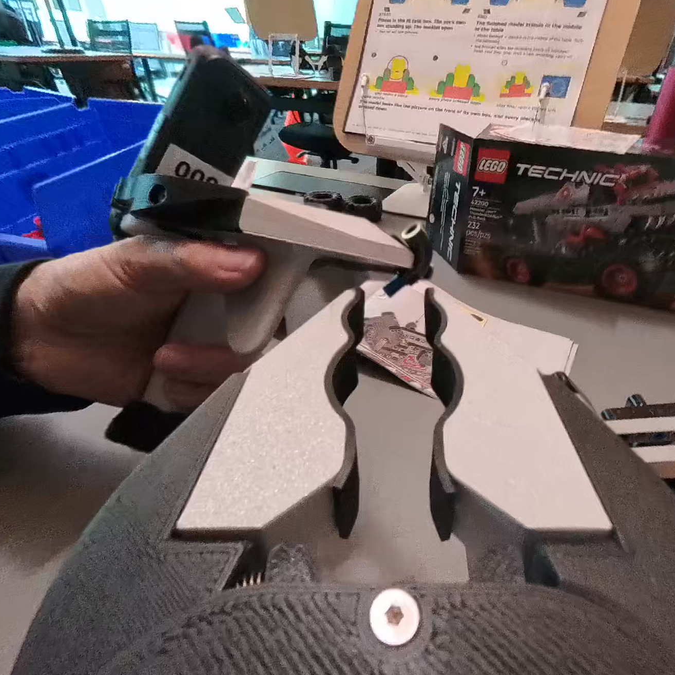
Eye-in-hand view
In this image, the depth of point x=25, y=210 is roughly 58.0 cm.
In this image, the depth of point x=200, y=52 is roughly 21.3 cm.
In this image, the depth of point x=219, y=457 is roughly 7.8 cm.
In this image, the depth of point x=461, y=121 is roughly 48.4 cm.
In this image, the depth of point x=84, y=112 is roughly 62.4 cm.
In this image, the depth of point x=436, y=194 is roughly 46.9 cm.
